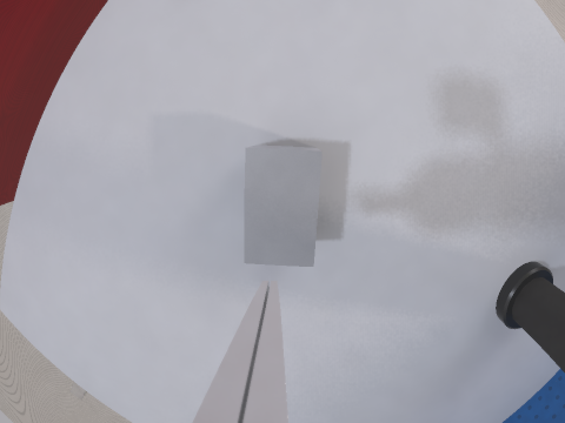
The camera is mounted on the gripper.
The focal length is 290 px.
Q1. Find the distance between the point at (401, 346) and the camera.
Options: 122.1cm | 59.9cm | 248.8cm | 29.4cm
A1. 29.4cm

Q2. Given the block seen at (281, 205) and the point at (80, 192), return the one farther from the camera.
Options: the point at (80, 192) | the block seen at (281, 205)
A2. the point at (80, 192)

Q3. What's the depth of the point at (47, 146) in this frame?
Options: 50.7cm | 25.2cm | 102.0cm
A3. 25.2cm

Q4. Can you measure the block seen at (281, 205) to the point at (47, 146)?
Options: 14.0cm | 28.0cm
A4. 28.0cm

